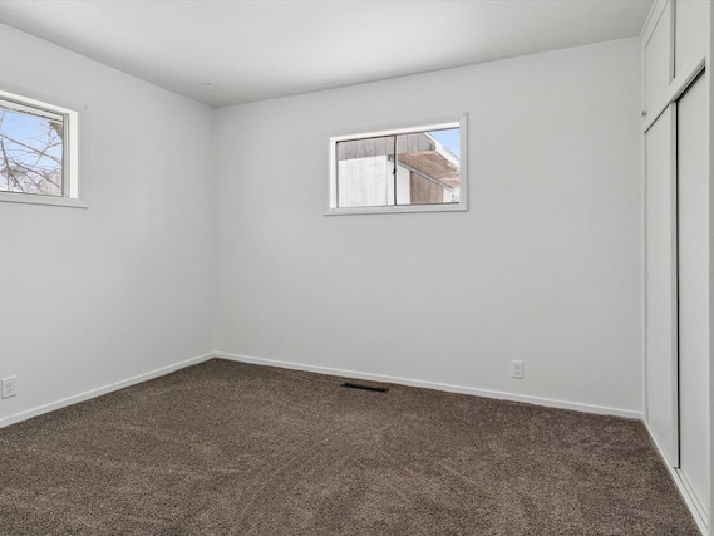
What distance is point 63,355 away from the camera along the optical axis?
3.40 meters

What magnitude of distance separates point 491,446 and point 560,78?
264 centimetres

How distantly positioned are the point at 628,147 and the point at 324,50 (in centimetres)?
229

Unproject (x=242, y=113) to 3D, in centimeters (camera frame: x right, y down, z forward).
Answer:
(-117, -159, 458)

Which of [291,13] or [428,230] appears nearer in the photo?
[291,13]

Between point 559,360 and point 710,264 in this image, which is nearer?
point 710,264

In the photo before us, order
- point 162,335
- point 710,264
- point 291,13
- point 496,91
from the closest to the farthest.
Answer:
point 710,264 → point 291,13 → point 496,91 → point 162,335

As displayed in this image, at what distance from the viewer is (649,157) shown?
275cm

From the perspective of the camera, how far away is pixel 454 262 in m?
3.61

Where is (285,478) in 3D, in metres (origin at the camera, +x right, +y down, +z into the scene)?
(-0.37, 1.09, 2.29)

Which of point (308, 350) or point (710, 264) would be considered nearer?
point (710, 264)

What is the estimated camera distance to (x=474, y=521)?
189cm

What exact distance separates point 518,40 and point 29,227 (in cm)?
367

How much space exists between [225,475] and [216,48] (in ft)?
9.50

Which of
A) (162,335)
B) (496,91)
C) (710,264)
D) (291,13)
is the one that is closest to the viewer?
(710,264)

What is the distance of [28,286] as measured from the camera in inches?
124

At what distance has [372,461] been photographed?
2465 millimetres

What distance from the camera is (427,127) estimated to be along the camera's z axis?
3.74m

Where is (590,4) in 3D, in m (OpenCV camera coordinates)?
(1.41, -1.59, 2.61)

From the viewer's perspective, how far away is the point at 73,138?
3.47 metres

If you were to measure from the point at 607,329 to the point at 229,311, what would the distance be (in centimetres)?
355

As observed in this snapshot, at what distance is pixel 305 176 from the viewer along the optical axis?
168 inches

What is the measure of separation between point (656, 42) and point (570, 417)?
246 cm
